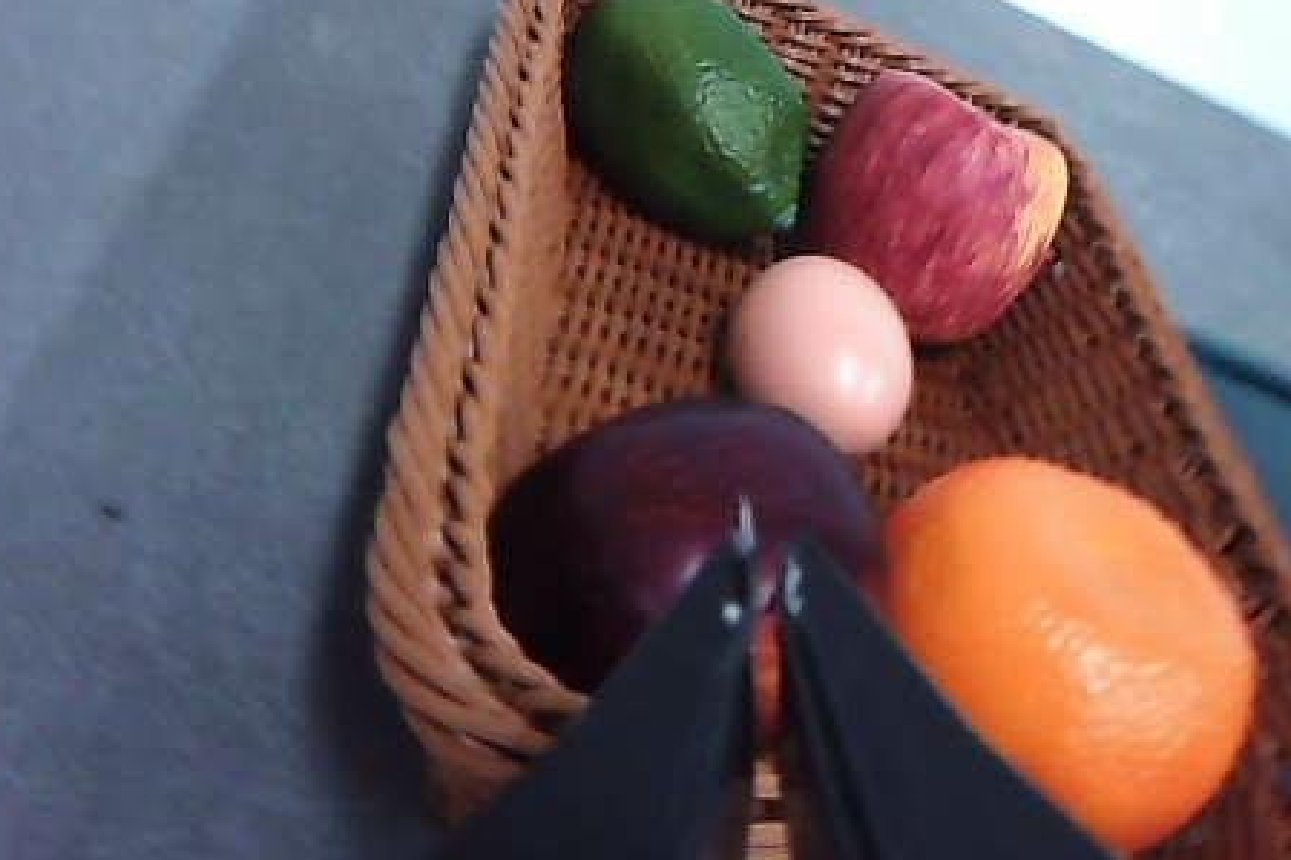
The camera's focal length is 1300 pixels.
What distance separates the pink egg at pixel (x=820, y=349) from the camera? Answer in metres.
0.301 metres
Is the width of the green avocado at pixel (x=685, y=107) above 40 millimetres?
yes
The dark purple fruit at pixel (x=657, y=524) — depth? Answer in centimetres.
20.1 centimetres
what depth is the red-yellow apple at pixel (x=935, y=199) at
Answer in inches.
13.7 inches
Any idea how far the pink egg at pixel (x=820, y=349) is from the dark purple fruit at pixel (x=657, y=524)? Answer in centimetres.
10.6 centimetres
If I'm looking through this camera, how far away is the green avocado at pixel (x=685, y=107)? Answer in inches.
13.7 inches
